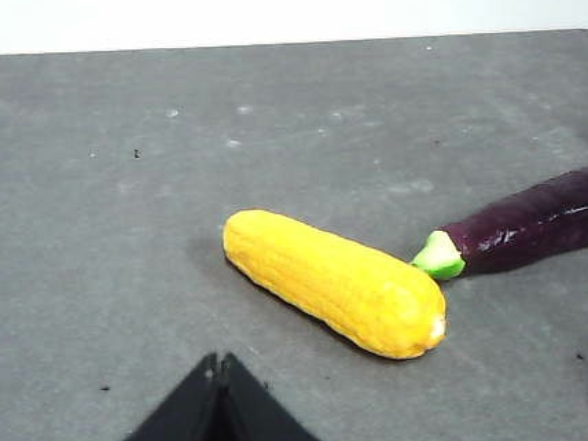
can u tell if the eggplant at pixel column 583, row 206 is left or right of gripper
right
How far in front of the tool tip does the eggplant sit along the gripper's pointing direction, ignoring sideways offset? Give it in inches. Digits only.
8.4
